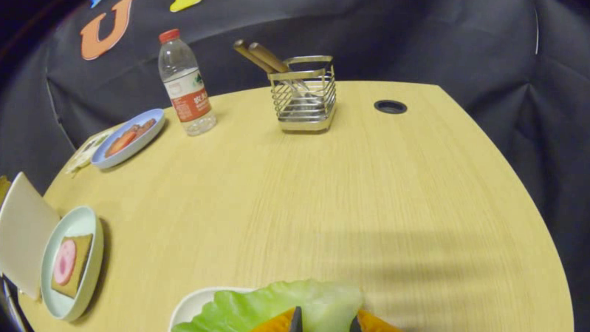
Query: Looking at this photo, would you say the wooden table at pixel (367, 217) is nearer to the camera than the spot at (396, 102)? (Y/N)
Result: Y
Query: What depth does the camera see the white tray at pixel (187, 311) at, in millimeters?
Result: 134 millimeters
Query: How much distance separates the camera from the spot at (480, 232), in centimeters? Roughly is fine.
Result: 15 centimeters
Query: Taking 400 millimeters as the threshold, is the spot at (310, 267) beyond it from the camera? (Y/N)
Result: N
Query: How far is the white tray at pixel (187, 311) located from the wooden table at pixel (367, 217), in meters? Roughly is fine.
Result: 0.17 meters
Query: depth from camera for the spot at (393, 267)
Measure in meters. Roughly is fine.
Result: 0.14 meters
